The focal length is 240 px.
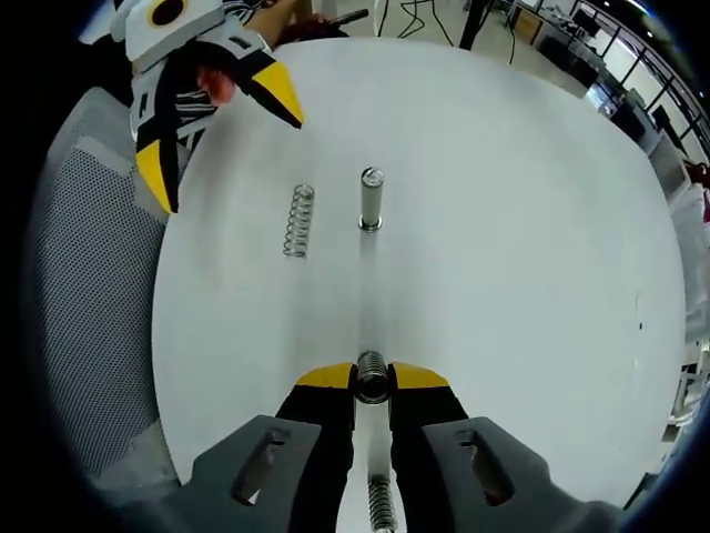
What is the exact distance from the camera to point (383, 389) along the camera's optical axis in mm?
106

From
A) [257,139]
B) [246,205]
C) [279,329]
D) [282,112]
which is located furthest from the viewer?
[257,139]

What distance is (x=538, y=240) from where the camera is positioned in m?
0.164

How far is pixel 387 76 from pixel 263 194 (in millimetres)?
212

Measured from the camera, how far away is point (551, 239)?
0.165 meters

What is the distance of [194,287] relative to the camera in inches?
6.01

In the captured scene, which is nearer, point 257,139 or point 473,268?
point 473,268

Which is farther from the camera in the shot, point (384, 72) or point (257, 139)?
point (384, 72)

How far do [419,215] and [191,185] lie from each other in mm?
218

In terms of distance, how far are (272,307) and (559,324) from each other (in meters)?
0.231

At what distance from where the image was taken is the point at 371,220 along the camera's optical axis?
0.508ft

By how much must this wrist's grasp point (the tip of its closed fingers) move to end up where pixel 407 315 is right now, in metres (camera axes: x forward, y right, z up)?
(0.023, 0.024, 0.027)

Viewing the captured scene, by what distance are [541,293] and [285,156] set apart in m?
0.248

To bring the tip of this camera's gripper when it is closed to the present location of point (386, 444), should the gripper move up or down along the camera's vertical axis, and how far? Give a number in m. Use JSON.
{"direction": "down", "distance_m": 0.061}

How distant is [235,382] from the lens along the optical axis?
0.440ft

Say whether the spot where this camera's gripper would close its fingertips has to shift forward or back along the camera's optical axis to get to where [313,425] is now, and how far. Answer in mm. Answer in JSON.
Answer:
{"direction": "back", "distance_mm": 69}

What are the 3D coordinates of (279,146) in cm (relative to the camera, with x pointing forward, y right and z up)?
(18.8, -7.8, 10.8)

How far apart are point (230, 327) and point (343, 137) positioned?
18.2cm

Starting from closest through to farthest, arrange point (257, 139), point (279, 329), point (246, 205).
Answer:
1. point (279, 329)
2. point (246, 205)
3. point (257, 139)

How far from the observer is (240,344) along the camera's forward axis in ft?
0.466

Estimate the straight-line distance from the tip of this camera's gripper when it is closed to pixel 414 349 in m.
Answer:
0.034

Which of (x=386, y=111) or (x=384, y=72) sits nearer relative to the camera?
(x=386, y=111)

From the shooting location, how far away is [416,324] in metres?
0.147

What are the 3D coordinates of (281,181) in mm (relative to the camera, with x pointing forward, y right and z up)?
(177, -68, 67)

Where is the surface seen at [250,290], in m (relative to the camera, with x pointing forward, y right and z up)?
(0.153, -0.081, -0.019)

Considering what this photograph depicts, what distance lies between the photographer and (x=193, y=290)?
0.152m

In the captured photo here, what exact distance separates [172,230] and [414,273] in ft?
0.720
